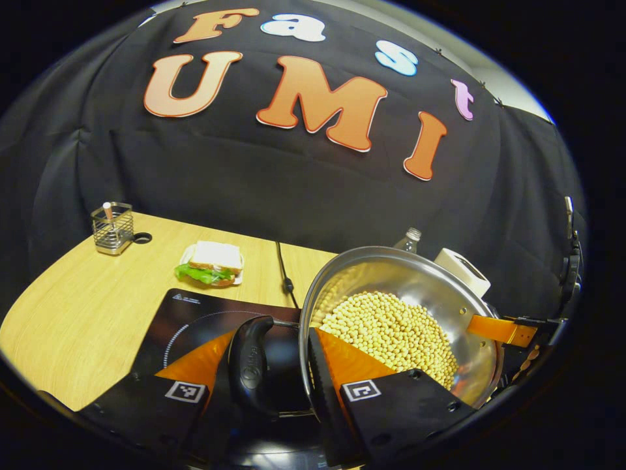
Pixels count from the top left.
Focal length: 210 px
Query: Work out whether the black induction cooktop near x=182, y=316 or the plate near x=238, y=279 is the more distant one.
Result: The plate.
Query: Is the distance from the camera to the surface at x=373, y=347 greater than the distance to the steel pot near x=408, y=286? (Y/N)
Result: N.
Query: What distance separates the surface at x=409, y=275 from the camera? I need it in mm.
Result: Around 241 mm.
